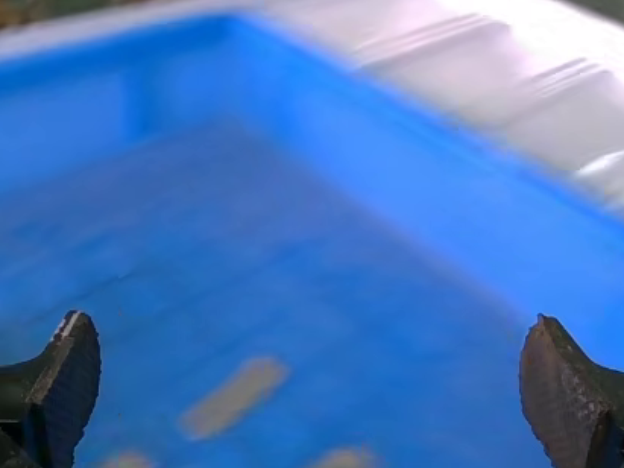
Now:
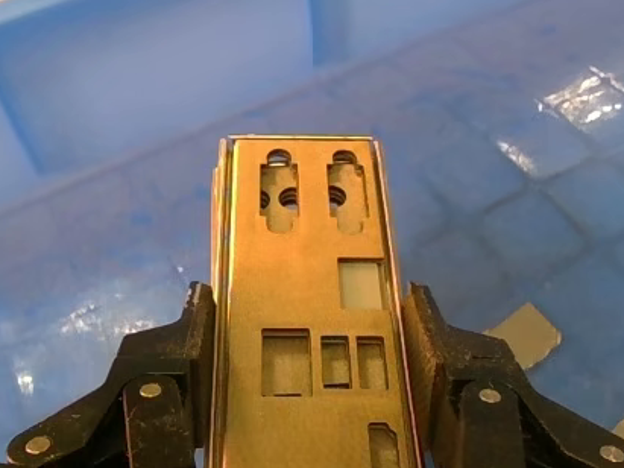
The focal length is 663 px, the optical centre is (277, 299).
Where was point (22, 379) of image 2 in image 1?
out of view
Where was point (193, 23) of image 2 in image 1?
out of view
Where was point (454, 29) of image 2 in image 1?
[66, 172]
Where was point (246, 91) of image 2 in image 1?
out of view
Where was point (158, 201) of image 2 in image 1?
out of view
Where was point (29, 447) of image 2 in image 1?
on the gripper
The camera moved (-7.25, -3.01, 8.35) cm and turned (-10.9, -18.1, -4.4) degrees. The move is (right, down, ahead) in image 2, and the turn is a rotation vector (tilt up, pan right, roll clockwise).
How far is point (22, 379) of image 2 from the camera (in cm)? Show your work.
Same point in image 1: out of view, so can't triangulate
Depth ≈ 21.4 cm
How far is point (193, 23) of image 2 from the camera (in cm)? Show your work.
Same point in image 1: out of view, so can't triangulate
Depth ≈ 24.7 cm
